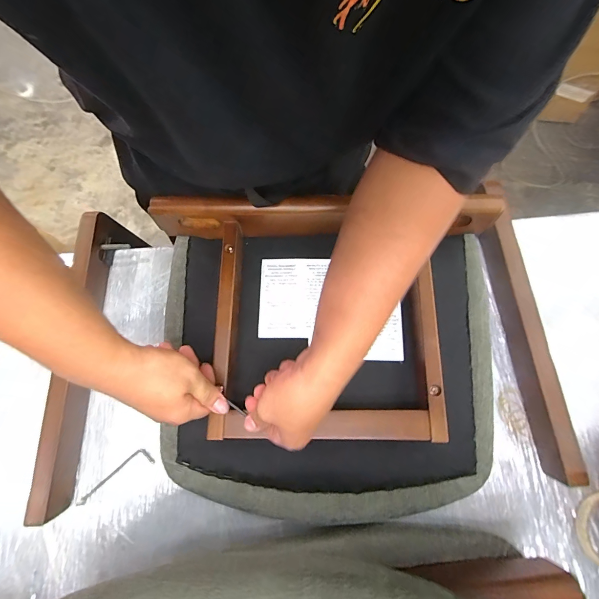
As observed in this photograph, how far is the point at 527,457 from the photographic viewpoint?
448 millimetres

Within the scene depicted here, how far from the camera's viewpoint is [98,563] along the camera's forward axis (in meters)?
0.447

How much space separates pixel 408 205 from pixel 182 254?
33.0 centimetres

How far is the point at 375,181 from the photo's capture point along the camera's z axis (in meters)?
0.292

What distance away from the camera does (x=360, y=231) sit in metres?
0.294

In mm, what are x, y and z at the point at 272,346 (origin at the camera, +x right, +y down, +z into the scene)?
(-37, 66, 461)

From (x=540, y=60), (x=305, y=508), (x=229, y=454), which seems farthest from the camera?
(x=229, y=454)

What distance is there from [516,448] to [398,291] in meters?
0.341

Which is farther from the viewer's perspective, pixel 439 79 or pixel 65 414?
pixel 65 414

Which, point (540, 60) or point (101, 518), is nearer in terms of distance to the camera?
point (540, 60)

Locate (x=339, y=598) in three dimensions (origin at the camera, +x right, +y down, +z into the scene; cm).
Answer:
(2.7, 20.3, 22.2)

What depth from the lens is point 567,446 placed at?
1.319 feet

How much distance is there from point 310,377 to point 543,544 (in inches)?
16.33

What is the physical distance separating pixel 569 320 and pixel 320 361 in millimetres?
805

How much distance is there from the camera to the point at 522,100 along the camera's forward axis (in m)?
0.229

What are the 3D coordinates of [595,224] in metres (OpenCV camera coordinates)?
(0.884, -0.221, 0.961)

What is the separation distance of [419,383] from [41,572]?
569 millimetres

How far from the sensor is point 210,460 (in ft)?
1.473

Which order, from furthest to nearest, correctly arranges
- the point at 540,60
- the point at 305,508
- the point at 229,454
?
the point at 229,454, the point at 305,508, the point at 540,60

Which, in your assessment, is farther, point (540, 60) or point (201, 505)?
point (201, 505)

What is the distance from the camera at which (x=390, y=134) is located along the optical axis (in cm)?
27.3

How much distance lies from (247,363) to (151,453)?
203 millimetres

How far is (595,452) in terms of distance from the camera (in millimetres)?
442
